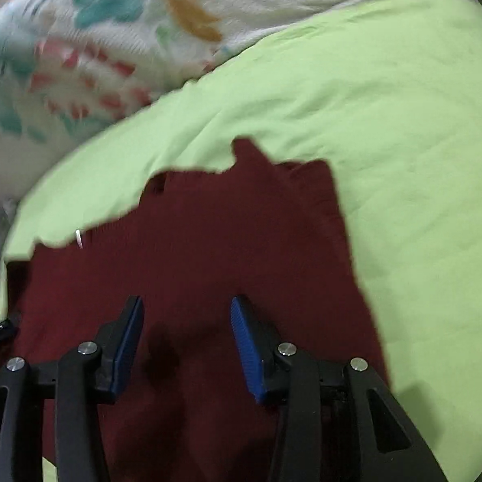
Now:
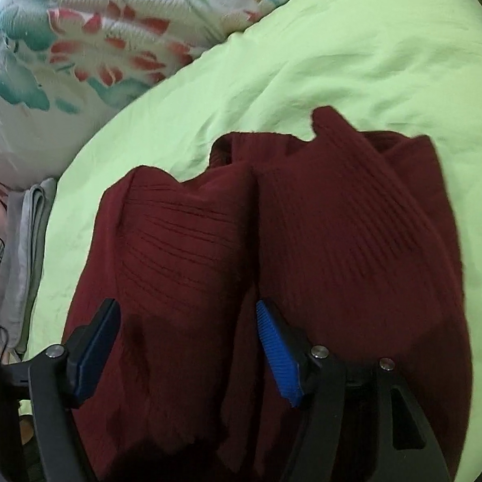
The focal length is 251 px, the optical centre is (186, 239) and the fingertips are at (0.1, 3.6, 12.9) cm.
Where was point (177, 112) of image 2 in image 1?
[129, 149]
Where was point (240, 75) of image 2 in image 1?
[186, 118]
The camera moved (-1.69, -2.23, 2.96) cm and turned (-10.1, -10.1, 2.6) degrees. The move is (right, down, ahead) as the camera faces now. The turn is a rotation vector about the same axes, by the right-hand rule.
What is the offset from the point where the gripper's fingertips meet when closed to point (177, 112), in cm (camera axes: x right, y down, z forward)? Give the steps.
In image 1: (129, 149)
Lens distortion: too large to triangulate
Depth: about 27.0 cm
Right of the camera: about -1.1 cm
Down from the camera: about -15.0 cm
Offset = (right, down, depth) - fingertips = (-1.1, -15.0, 27.0) - (0.1, 3.6, 12.9) = (-1.2, -18.6, 14.1) cm
Is that point where the fingertips would close? no
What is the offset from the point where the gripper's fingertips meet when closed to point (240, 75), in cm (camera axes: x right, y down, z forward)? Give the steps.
In image 1: (186, 118)
Lens distortion: too large to triangulate
Depth: about 19.9 cm
Right of the camera: about 5.2 cm
Down from the camera: about -15.7 cm
Offset = (right, down, depth) - fingertips = (5.2, -15.7, 19.9) - (0.1, 3.6, 12.9) = (5.1, -19.3, 7.0) cm
Is that point where the fingertips would close? no
